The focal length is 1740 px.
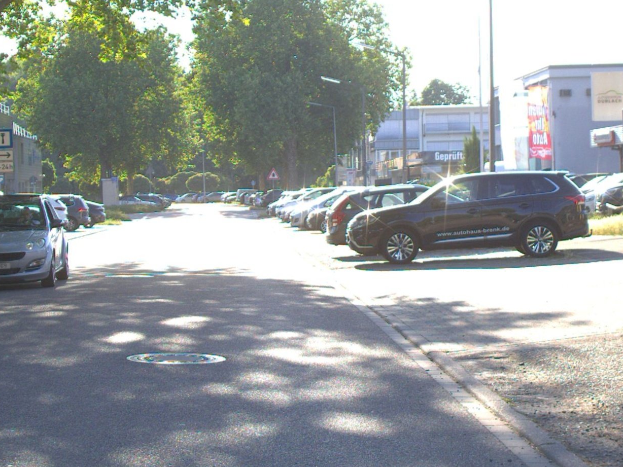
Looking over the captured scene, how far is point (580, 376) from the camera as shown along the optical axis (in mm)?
13691

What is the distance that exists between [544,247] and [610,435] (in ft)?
74.7

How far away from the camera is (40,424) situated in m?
11.3

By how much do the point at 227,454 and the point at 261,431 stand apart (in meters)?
0.89

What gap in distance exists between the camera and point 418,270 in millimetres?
29813

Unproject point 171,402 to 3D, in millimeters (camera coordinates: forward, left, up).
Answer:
(12429, 999, -1201)

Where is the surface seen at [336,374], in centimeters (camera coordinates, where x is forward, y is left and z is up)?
(1432, -20, -115)

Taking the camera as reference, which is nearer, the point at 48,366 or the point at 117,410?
the point at 117,410

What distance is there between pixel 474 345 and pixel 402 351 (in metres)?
0.71

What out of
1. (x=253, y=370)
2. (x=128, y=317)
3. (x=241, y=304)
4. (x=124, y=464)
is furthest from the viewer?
(x=241, y=304)

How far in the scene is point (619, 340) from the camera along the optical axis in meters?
16.1

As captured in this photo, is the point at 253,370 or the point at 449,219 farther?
the point at 449,219

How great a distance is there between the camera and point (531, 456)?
10.3 m

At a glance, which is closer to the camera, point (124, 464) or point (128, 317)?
point (124, 464)

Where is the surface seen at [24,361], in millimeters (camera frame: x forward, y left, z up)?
(15000, 2492, -1105)

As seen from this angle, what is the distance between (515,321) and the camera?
1874 centimetres

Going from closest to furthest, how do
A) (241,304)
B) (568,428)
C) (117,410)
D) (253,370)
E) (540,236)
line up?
(568,428) < (117,410) < (253,370) < (241,304) < (540,236)

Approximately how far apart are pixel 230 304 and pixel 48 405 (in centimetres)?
1002

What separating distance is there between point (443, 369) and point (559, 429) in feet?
11.8

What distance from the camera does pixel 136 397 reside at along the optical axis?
41.7 ft

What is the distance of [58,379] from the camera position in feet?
44.8

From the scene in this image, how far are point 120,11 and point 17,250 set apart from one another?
25.7 m

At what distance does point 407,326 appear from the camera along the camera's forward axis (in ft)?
63.1
